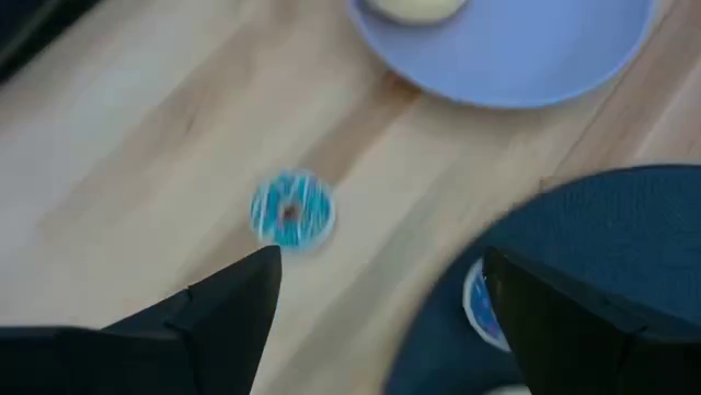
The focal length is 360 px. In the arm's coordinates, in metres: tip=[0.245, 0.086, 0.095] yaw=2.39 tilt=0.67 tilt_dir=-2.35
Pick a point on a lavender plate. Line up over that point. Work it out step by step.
Lavender plate: at (519, 54)
Where the gripper would land: (367, 290)
Offset right in the image ≈ 0.102 m
Offset up in the image ≈ 0.150 m
Image right, in the arm's axes = (cos(yaw), sin(yaw)) = (cos(2.39), sin(2.39)) = (-0.731, 0.683)
Image up, in the arm's axes = (-sin(yaw), cos(yaw)) = (-0.683, -0.731)
Move = offset right * image right + offset up * image up = 0.102 * (-0.731, 0.683) + 0.150 * (-0.683, -0.731) = (-0.177, -0.040) m
Goal = tip + move = (0.245, 0.086) + (-0.177, -0.040) = (0.068, 0.046) m
Distance to move = sqrt((-0.177)^2 + (-0.040)^2) = 0.181 m
Lined up before the move (within 0.02 m)? 0.181 >= 0.02, so no
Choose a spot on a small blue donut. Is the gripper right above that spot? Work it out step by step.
Small blue donut: at (292, 214)
Where the gripper would land: (367, 290)
Offset right in the image ≈ -0.043 m
Offset up in the image ≈ 0.042 m
Image right, in the arm's axes = (cos(yaw), sin(yaw)) = (cos(2.39), sin(2.39)) = (-0.731, 0.683)
Image up, in the arm's axes = (-sin(yaw), cos(yaw)) = (-0.683, -0.731)
Move = offset right * image right + offset up * image up = -0.043 * (-0.731, 0.683) + 0.042 * (-0.683, -0.731) = (0.003, -0.060) m
Goal = tip + move = (0.245, 0.086) + (0.003, -0.060) = (0.248, 0.026) m
Distance to move = sqrt(0.003^2 + (-0.060)^2) = 0.060 m
Lined up (within 0.02 m)? 0.060 >= 0.02, so no
